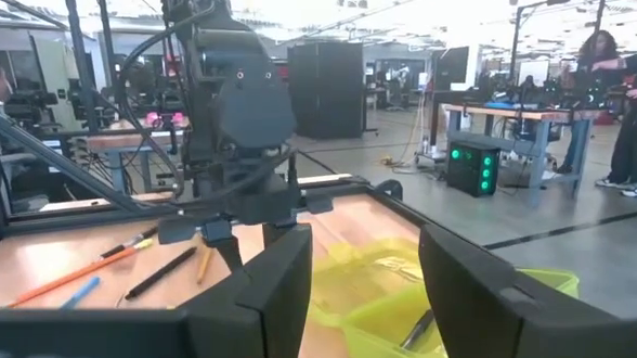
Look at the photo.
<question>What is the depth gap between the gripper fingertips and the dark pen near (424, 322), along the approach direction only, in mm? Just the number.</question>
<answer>200</answer>
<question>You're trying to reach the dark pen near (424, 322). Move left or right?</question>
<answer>right</answer>
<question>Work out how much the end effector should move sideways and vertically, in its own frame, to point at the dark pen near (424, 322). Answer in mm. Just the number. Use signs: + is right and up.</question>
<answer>[88, -209]</answer>
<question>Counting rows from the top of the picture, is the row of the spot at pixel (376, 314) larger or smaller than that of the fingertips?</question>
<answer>larger</answer>
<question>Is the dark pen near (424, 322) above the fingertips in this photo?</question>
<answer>no</answer>
